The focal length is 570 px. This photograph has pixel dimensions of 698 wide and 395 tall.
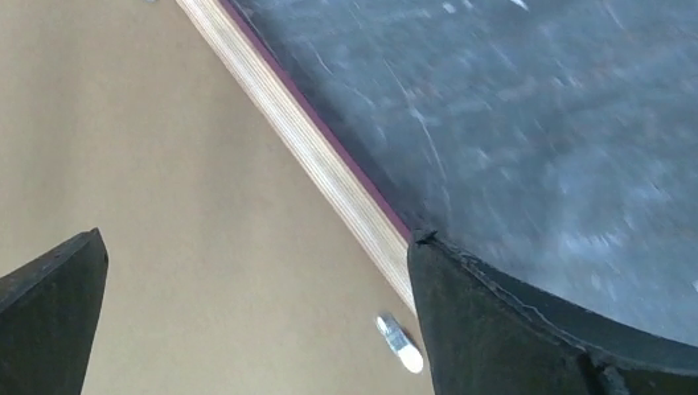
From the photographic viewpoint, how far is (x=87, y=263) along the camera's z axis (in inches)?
5.00

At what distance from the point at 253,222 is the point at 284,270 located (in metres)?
0.026

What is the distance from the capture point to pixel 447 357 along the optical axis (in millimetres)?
125

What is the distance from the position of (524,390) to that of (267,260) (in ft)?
0.590

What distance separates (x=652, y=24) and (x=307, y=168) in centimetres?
13.9

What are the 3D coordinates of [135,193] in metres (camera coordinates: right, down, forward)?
(-0.107, -0.002, 0.275)

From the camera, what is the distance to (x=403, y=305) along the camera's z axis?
246 mm

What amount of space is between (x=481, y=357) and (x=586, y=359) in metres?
0.033

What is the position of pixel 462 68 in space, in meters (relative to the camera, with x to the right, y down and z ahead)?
(0.044, -0.052, 0.237)

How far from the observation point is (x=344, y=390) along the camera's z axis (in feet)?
0.831

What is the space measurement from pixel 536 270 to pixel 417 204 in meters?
0.051

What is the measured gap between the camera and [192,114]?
0.266 m

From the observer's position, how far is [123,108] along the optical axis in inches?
10.82

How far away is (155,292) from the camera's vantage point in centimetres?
27.5

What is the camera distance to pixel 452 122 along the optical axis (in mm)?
239

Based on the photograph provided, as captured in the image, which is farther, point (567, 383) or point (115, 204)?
point (115, 204)

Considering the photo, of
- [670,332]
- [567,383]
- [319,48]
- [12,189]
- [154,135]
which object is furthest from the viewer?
[12,189]

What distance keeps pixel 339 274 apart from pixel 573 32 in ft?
0.434

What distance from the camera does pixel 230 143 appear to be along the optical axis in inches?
10.30

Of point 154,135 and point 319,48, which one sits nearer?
point 319,48

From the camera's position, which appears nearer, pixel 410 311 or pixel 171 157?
pixel 410 311

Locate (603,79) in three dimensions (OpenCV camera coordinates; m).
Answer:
(0.093, -0.044, 0.226)

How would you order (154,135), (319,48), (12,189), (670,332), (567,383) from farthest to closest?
1. (12,189)
2. (154,135)
3. (319,48)
4. (670,332)
5. (567,383)
